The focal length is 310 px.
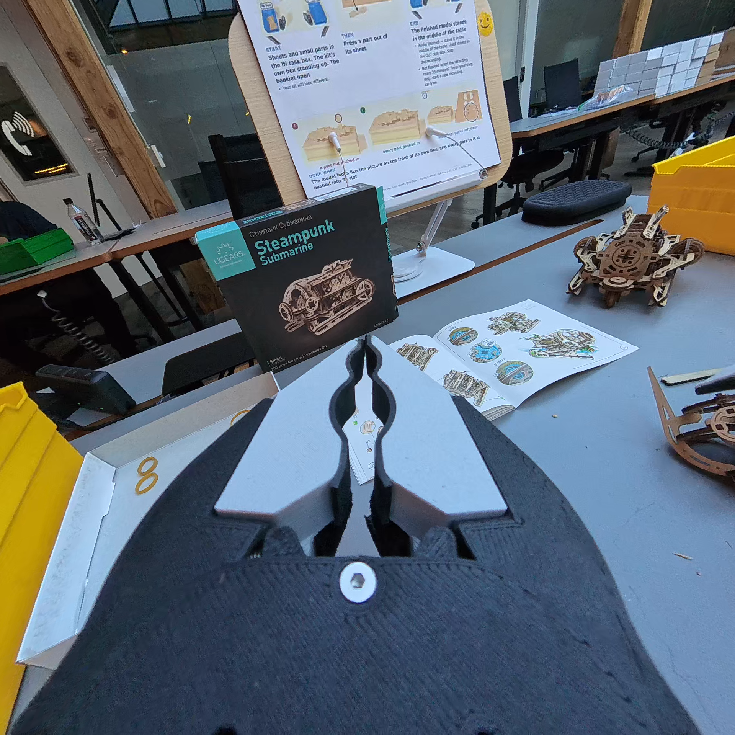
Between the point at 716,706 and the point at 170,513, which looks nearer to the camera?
the point at 170,513

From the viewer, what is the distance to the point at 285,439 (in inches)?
3.22

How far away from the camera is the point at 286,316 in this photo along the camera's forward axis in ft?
1.176

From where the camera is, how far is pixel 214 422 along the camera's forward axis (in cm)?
34.1

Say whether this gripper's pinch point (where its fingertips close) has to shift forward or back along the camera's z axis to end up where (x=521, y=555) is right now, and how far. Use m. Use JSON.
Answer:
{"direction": "back", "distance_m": 0.096}

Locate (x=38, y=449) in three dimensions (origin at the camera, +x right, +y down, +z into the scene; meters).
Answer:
(-0.288, 0.072, 0.270)

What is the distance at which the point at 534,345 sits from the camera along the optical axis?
0.327 metres

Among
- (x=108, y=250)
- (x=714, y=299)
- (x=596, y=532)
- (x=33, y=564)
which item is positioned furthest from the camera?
(x=108, y=250)

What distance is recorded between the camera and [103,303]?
182.7 centimetres

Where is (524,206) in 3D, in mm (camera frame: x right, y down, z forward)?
(324, -332, 637)

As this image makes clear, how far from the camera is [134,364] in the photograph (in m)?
0.490

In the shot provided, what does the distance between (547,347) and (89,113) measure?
2767 mm

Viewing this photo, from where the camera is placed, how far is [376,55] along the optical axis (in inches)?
14.30

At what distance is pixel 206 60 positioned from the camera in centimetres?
297.1

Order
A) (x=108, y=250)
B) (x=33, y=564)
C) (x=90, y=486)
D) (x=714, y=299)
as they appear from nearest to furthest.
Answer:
(x=33, y=564), (x=90, y=486), (x=714, y=299), (x=108, y=250)

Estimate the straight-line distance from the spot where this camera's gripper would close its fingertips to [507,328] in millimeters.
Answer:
267

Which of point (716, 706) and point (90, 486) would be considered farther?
point (90, 486)

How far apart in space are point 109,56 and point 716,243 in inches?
173.64

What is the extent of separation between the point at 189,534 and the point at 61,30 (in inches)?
112.01

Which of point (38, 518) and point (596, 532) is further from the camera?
point (38, 518)

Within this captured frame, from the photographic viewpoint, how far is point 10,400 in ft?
0.905

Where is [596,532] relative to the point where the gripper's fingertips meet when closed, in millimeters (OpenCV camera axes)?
(144, 118, 40)

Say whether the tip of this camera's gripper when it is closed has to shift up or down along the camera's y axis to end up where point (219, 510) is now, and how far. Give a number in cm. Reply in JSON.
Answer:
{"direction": "down", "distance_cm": 4.5}

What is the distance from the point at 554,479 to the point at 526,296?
28.0 centimetres

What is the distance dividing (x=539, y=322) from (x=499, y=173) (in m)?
0.242

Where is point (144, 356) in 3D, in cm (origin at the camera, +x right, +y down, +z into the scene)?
(-36.5, -1.8, 50.4)

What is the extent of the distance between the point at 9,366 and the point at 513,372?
3.663 meters
